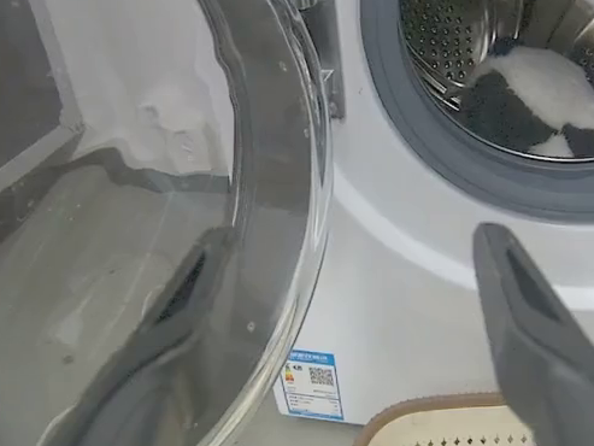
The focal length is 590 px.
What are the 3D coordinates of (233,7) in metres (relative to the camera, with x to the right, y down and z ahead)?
(-0.030, -0.100, 0.275)

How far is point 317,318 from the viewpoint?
60.3 centimetres

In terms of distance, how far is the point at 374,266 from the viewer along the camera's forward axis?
0.549 meters

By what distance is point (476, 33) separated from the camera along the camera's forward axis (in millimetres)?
769

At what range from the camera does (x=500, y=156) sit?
52.0 centimetres

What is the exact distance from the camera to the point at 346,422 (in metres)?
0.688

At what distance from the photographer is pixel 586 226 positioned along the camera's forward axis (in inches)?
18.83

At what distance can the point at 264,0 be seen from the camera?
0.881 feet

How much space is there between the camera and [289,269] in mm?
322

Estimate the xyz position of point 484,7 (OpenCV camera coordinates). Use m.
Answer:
(0.251, -0.288, 0.756)

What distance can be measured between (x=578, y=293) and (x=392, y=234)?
6.95 inches

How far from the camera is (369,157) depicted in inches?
20.02

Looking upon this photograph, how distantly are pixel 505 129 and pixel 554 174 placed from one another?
0.523ft

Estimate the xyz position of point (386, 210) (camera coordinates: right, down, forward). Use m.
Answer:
(0.081, -0.010, 0.530)
